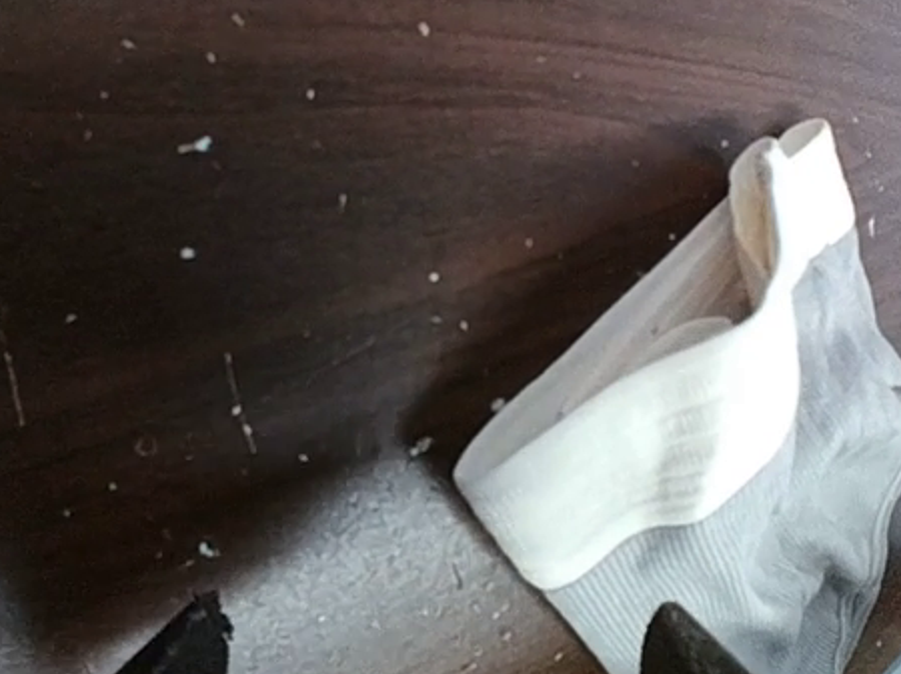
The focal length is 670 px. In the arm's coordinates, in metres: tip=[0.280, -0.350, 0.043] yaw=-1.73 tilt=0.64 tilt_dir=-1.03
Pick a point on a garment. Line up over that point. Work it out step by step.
Garment: pixel (711, 457)
Spot straight below the gripper: (351, 560)
Error right in the image ≈ 0.056 m
Error up in the image ≈ 0.021 m
Image right, in the arm's axes = (cos(yaw), sin(yaw)) = (cos(-1.73), sin(-1.73)) = (-0.159, -0.987)
Image up, in the arm's axes = (-sin(yaw), cos(yaw)) = (0.987, -0.159)
Move = error right × image right + error up × image up = 0.056 × (-0.159, -0.987) + 0.021 × (0.987, -0.159) = (0.012, -0.059) m
New position = tip + move = (0.280, -0.350) + (0.012, -0.059) = (0.292, -0.409) m
Distance to move = √(0.012² + (-0.059)²) = 0.060 m
Lined up to begin with (within 0.02 m)? 0.060 ≥ 0.02, so no
